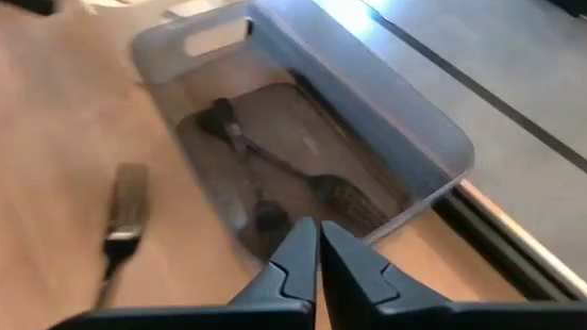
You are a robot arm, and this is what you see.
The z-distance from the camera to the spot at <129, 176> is 260 millimeters.
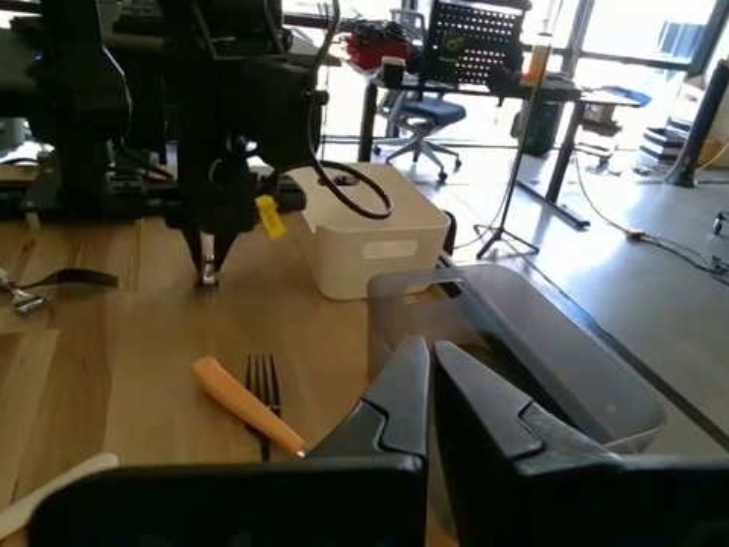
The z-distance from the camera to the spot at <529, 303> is 400 millimeters.
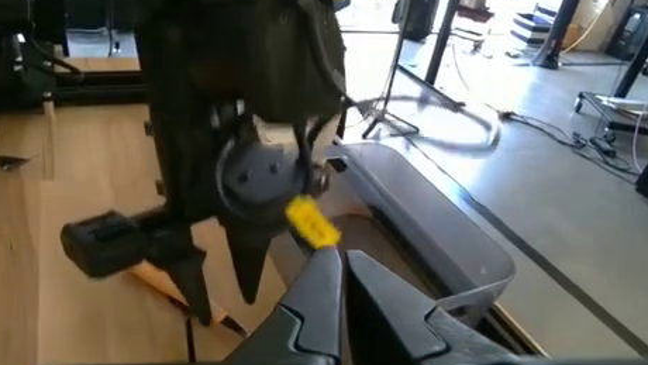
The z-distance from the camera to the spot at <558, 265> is 1895 millimeters.
